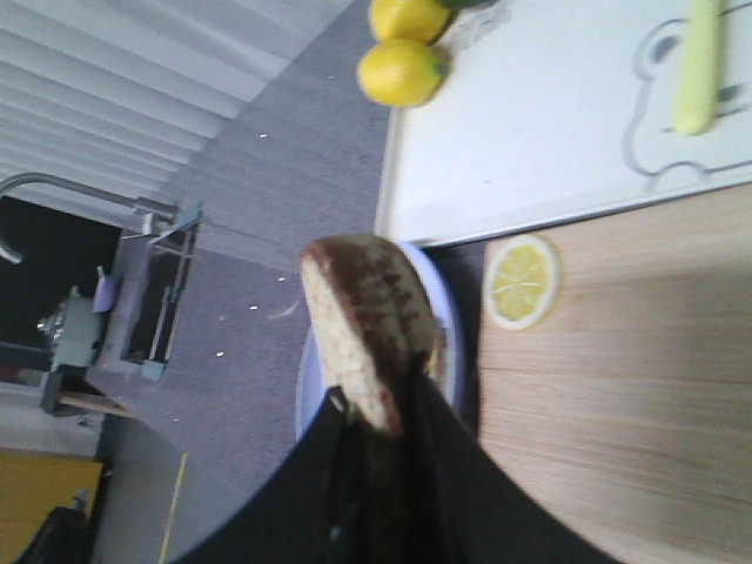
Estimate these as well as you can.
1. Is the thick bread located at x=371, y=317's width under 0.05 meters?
yes
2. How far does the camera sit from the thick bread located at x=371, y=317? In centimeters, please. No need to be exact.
roughly 11 centimeters
